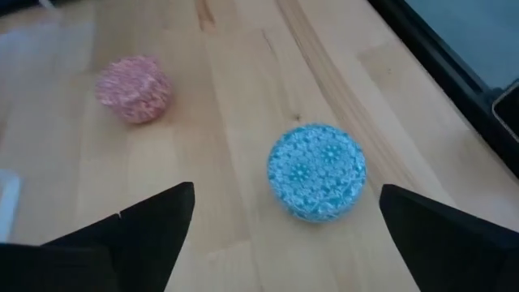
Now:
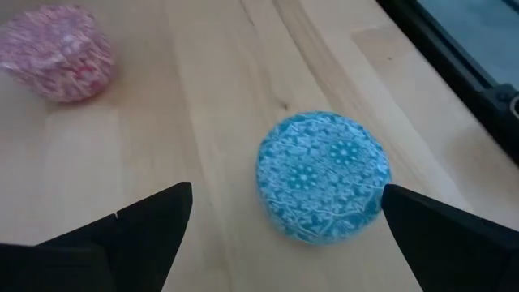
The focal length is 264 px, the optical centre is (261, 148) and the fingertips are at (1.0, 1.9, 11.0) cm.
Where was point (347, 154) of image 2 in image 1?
[333, 155]
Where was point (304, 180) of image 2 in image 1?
[300, 174]
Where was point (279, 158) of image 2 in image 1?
[283, 159]
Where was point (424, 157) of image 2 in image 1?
[413, 157]
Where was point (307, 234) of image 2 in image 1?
[302, 212]
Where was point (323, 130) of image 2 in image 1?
[316, 138]
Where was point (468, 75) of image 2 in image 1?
[462, 83]
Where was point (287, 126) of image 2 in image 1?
[290, 135]
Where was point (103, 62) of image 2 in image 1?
[163, 93]
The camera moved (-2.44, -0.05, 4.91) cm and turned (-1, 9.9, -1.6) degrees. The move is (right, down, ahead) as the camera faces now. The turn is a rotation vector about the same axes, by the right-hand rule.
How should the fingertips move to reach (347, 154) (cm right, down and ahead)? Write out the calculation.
Match in image 1: (333, 155)
Lens distortion: small
With the camera's turn undone = (333, 155) rotated by (1, -9.9, 1.6) degrees = (286, 152)
Disparity in x = 286 - 347 = -61 px
Pixels from centre = 286 - 261 = 25 px
Depth = (focal length · move right - pixels from centre · move ahead) / disparity = (264 · (-2.44) - 25 · 4.91) / (-61) = (-644.16 - 122.75) / (-61) = -766.91 / (-61) = 12.6 cm
Right of the camera = (x - centre x) · depth / focal length = (347 - 261) · 12.6 / 264 = 4.1 cm
Down from the camera = (y - centre y) · depth / focal length = (154 - 148) · 12.6 / 264 = 0.3 cm
From the fingertips = (right, down, depth) - fingertips = (4.1, 0.3, 12.6) - (1.0, 1.9, 11.0) = (3.1, -1.6, 1.6) cm
Is that point where the fingertips would close? no
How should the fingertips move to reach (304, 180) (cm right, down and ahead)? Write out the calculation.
Match in image 1: (300, 174)
Lens distortion: small
With the camera's turn undone = (300, 174) rotated by (1, -9.9, 1.6) degrees = (253, 170)
Disparity in x = 253 - 304 = -51 px
Pixels from centre = 253 - 261 = -8 px
Depth = (focal length · move right - pixels from centre · move ahead) / disparity = (264 · (-2.44) - (-8) · 4.91) / (-51) = (-644.16 - (-39.28)) / (-51) = -604.88 / (-51) = 11.9 cm
Right of the camera = (x - centre x) · depth / focal length = (304 - 261) · 11.9 / 264 = 1.9 cm
Down from the camera = (y - centre y) · depth / focal length = (180 - 148) · 11.9 / 264 = 1.4 cm
From the fingertips = (right, down, depth) - fingertips = (1.9, 1.4, 11.9) - (1.0, 1.9, 11.0) = (0.9, -0.5, 0.9) cm
Is that point where the fingertips would close? maybe
